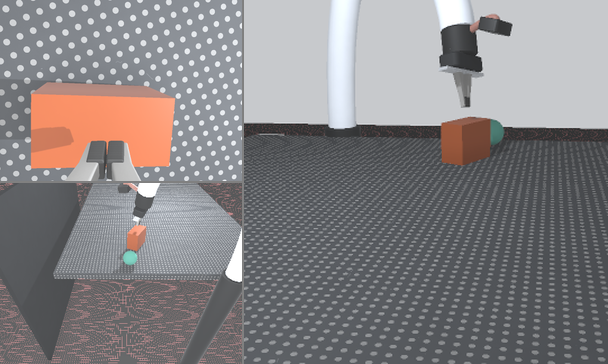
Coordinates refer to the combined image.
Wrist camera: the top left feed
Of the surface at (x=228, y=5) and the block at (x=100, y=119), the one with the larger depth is the surface at (x=228, y=5).
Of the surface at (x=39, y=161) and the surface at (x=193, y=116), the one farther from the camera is the surface at (x=193, y=116).
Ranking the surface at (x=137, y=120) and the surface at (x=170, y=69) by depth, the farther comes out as the surface at (x=170, y=69).
